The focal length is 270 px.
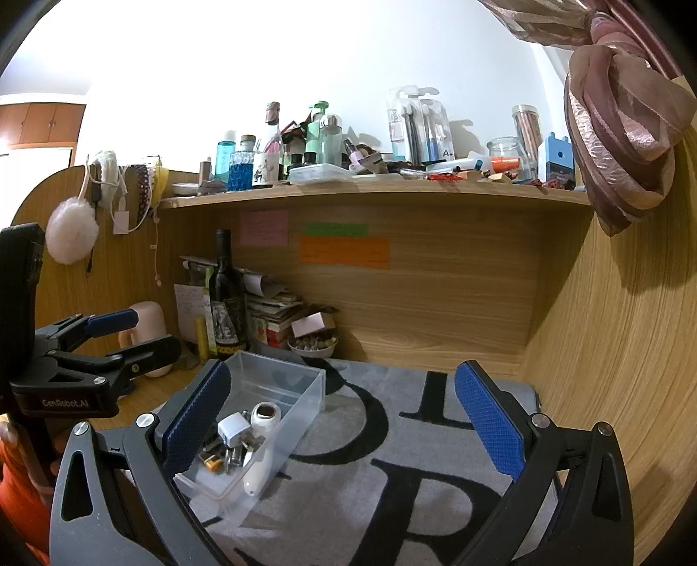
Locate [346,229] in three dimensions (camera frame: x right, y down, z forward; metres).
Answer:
(0.010, -0.126, 0.564)

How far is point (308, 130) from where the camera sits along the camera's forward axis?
1.552ft

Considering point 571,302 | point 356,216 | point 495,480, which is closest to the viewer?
point 495,480

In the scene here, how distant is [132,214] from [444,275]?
2.117 feet

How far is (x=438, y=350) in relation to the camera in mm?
546

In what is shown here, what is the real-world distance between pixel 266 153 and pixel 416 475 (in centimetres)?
52.0

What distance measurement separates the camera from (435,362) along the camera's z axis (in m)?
0.551

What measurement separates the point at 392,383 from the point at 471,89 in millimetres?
642

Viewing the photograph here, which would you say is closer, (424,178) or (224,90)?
(424,178)

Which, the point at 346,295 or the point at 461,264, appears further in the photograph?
the point at 346,295

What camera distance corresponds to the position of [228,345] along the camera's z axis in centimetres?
49.3

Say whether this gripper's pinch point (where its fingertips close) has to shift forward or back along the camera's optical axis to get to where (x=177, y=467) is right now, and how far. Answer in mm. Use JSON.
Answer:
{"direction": "back", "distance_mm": 71}

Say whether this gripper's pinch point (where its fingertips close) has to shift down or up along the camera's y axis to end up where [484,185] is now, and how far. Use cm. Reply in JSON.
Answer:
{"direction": "up", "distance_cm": 15.7}

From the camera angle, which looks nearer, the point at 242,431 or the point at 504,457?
the point at 504,457

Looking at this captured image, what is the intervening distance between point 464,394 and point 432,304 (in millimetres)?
458

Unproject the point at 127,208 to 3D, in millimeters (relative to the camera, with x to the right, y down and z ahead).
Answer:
(-426, -160, 392)

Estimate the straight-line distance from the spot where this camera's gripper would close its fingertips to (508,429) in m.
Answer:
0.084

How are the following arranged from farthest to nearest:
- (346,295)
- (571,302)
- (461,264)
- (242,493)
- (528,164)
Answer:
1. (346,295)
2. (461,264)
3. (528,164)
4. (571,302)
5. (242,493)

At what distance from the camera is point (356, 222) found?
0.552 metres

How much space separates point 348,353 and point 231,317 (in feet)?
0.925

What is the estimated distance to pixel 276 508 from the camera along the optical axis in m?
0.218

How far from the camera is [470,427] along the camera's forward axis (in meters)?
0.343

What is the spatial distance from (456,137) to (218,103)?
70.2cm

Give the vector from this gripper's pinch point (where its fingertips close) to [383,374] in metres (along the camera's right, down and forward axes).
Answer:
(0.081, 0.132, 0.380)

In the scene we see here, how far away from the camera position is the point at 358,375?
1.657ft

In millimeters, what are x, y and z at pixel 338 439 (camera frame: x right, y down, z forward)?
(-4, 214, 341)

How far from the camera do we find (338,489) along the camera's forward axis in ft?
0.832
